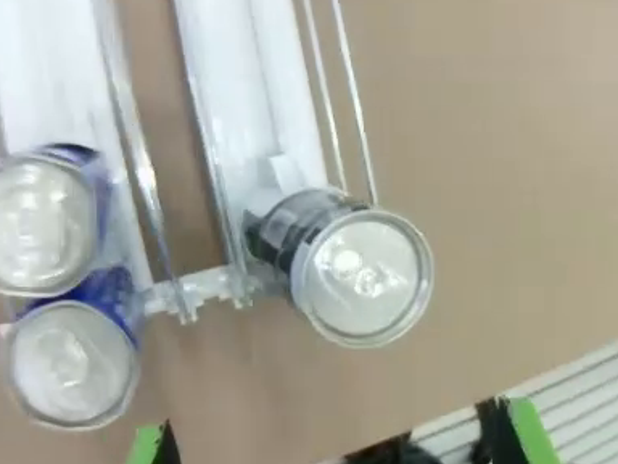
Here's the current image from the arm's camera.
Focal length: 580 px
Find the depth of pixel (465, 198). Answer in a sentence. The z-distance from the camera to pixel (465, 198) is 39.2 cm.
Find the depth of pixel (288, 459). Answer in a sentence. The z-distance from the camera to pixel (288, 459) is 38.4 cm.
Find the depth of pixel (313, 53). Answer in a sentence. The z-distance from the camera to pixel (313, 53) is 35.1 cm.
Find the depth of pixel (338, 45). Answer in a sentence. The z-distance from the camera to pixel (338, 45) is 35.5 cm.
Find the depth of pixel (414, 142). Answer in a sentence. The z-distance from the camera to pixel (414, 142) is 37.6 cm.
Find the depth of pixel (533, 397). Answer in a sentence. The z-distance from the camera to pixel (533, 397) is 60.4 cm.
